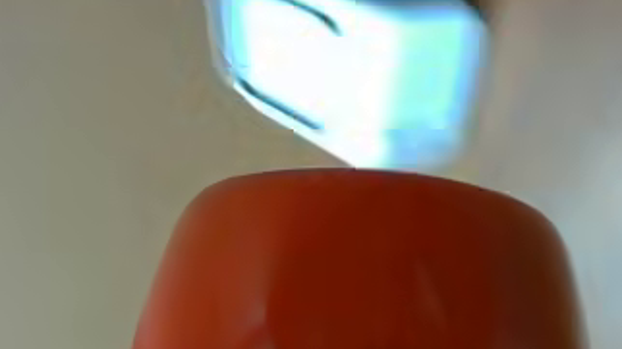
How much distance separates the camera from the point at (203, 81)? A rough figure will do. About 45 cm from the camera.
How much distance separates the camera from the point at (512, 29)? A rough figure will do. About 28 cm from the camera.
How much distance separates the camera from the point at (393, 274)? A rough figure will do. About 7 cm from the camera.
